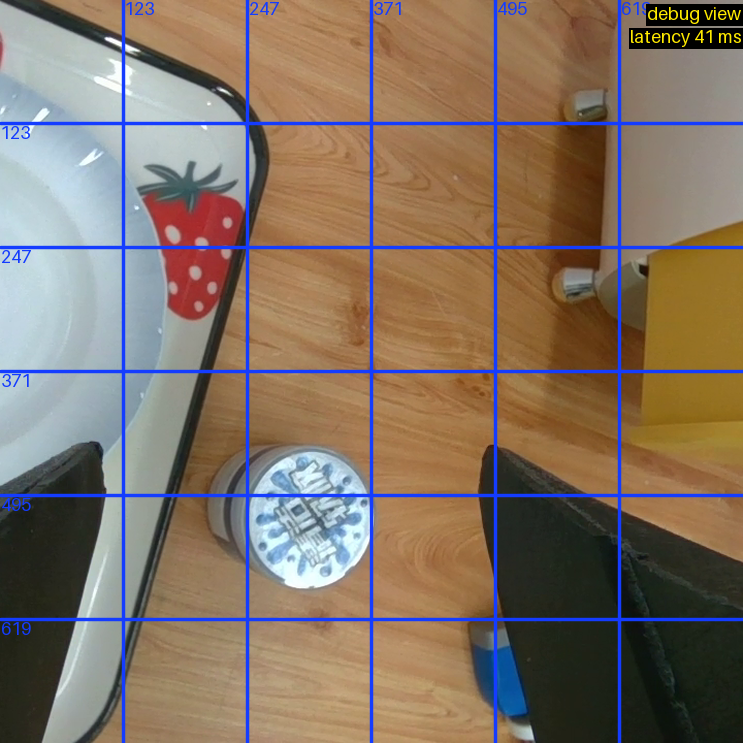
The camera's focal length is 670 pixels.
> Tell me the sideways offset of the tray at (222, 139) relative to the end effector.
left: 41 millimeters
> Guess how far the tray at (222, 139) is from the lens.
367 millimeters
